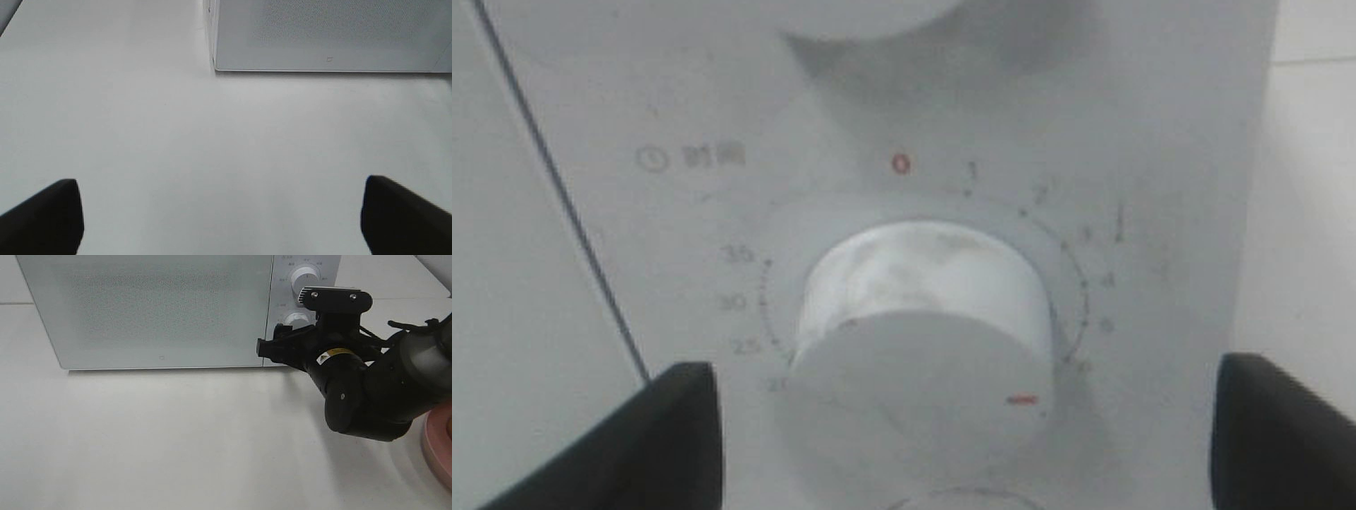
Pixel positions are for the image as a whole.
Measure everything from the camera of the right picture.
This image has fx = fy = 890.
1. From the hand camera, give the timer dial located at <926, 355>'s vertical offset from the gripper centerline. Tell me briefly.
Nudge it 11 mm up.
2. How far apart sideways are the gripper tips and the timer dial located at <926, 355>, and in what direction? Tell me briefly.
It comes to 5 mm left.
